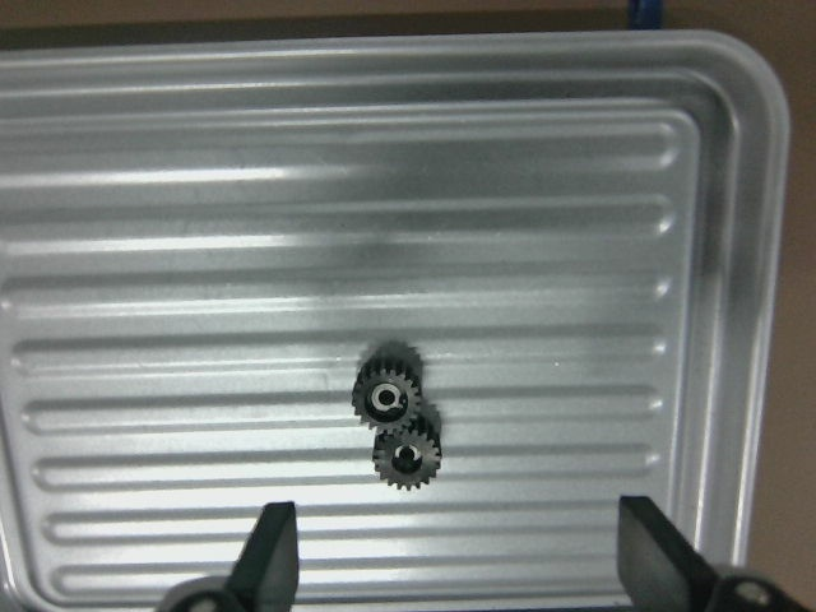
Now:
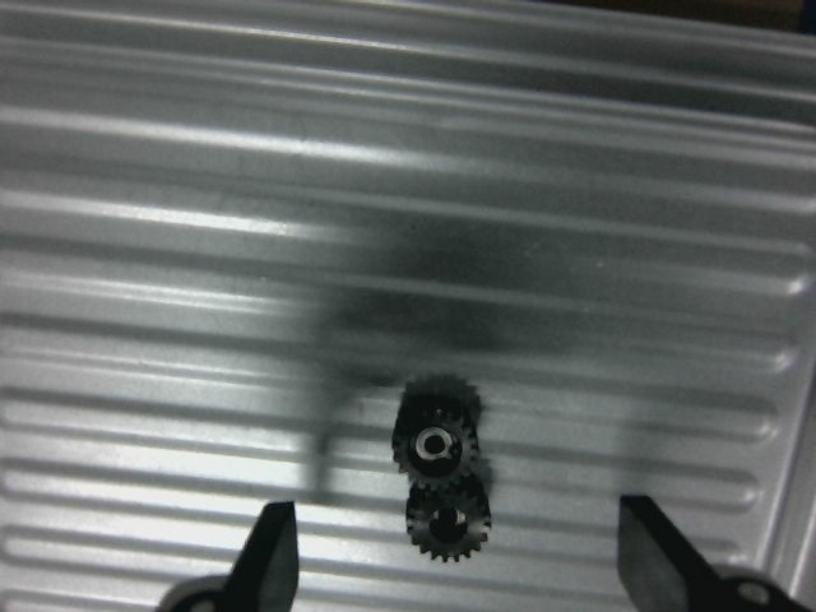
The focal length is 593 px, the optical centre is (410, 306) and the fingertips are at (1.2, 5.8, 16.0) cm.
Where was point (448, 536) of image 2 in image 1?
[408, 469]
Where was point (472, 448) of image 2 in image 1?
[415, 395]
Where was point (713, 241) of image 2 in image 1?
[586, 203]
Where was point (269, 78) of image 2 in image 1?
[207, 123]
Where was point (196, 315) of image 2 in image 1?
[180, 321]
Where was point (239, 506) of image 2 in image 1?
[239, 471]
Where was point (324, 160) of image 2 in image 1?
[262, 181]
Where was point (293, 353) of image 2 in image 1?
[263, 341]
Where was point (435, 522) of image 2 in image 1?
[396, 459]
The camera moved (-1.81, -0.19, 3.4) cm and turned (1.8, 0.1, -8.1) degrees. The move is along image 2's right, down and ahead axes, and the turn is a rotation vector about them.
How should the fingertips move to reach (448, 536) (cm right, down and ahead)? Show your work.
Same point in image 1: (408, 469)
Lens distortion: small
Without the rotation = (408, 469) rotated by (-1.8, -0.1, 8.1) degrees = (382, 487)
Parallax in x = 382 − 448 = -66 px
Pixels from centre = 382 − 410 = -28 px
Depth = (focal length × move right − pixels from centre × move ahead) / parallax = (593 × (-1.81) − (-28) × 3.4) / (-66) = (-1073.33 − (-95.2)) / (-66) = -978.13 / (-66) = 14.8 cm
Right of the camera = (x − centre x) × depth / focal length = (448 − 410) × 14.8 / 593 = 0.9 cm
Down from the camera = (y − centre y) × depth / focal length = (536 − 306) × 14.8 / 593 = 5.7 cm
Offset = (right, down, depth) − fingertips = (0.9, 5.7, 14.8) − (1.2, 5.8, 16.0) = (-0.3, -0.1, -1.2) cm
Would closing now pinch that exact spot? yes
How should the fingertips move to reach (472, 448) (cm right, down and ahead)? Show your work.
Same point in image 1: (415, 395)
Lens distortion: small
Without the rotation = (415, 395) rotated by (-1.8, -0.1, 8.1) degrees = (400, 414)
Parallax in x = 400 − 472 = -72 px
Pixels from centre = 400 − 410 = -10 px
Depth = (focal length × move right − pixels from centre × move ahead) / parallax = (593 × (-1.81) − (-10) × 3.4) / (-72) = (-1073.33 − (-34)) / (-72) = -1039.33 / (-72) = 14.4 cm
Right of the camera = (x − centre x) × depth / focal length = (472 − 410) × 14.4 / 593 = 1.5 cm
Down from the camera = (y − centre y) × depth / focal length = (448 − 306) × 14.4 / 593 = 3.4 cm
Offset = (right, down, depth) − fingertips = (1.5, 3.4, 14.4) − (1.2, 5.8, 16.0) = (0.3, -2.4, -1.6) cm
Would closing now pinch that exact spot? no
